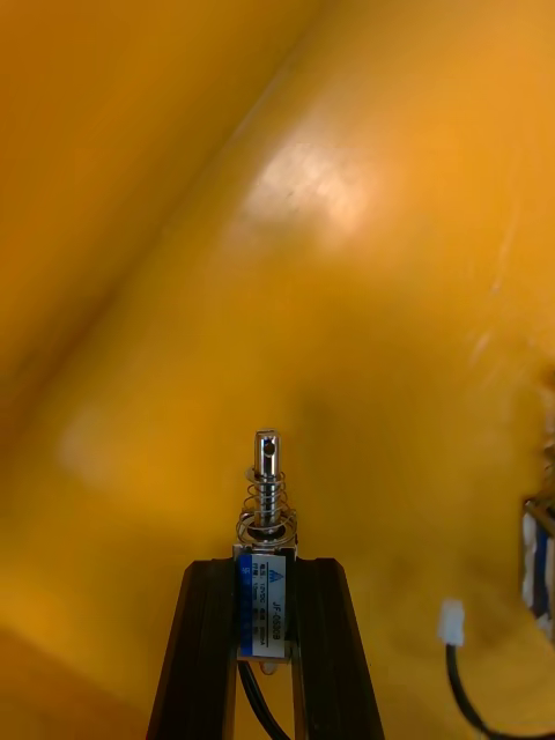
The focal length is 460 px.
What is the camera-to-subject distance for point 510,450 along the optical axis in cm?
10.8

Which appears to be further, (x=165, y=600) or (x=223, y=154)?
(x=165, y=600)

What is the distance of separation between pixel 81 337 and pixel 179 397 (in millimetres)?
26

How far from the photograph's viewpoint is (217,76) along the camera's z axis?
74mm

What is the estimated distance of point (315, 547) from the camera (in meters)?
0.115

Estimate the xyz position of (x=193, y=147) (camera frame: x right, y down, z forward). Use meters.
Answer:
(-0.014, -0.039, 0.084)

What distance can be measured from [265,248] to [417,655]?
114 millimetres

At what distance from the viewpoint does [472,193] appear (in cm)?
9.7

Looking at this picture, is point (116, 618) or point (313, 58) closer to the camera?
point (313, 58)

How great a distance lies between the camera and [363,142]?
9.6 cm

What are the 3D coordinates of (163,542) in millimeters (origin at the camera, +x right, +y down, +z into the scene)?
(-27, 48, 117)

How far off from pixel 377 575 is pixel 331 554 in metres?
0.013

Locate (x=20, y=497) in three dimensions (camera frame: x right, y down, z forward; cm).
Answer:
(-6.3, 3.6, 11.6)

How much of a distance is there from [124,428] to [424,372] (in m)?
0.073

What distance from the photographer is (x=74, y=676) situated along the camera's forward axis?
0.126m

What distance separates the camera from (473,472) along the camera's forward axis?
0.360ft

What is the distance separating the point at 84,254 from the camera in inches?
3.07

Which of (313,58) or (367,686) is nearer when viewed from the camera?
(367,686)

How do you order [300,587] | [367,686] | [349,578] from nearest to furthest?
[367,686] → [300,587] → [349,578]

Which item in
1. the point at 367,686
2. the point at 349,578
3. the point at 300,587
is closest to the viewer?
the point at 367,686

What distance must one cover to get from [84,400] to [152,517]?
0.034 metres

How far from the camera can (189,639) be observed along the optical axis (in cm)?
7.8

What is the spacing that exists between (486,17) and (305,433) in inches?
3.74
